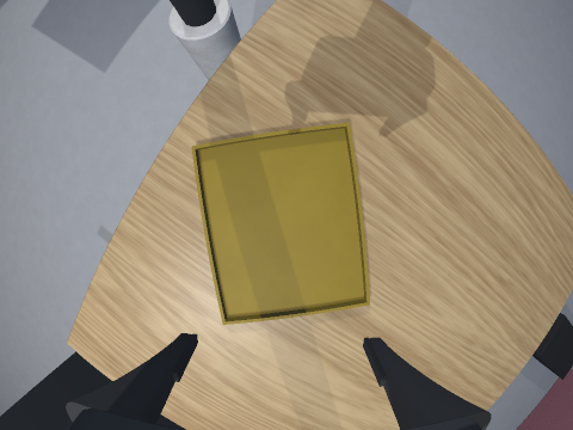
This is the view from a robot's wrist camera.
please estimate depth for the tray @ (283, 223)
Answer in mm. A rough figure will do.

Roughly 375 mm from the viewpoint.

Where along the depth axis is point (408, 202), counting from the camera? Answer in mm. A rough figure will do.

377 mm, roughly.

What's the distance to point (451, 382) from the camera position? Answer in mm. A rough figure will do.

Approximately 409 mm.

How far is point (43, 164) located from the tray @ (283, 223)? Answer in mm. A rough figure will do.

Looks like 1344 mm.

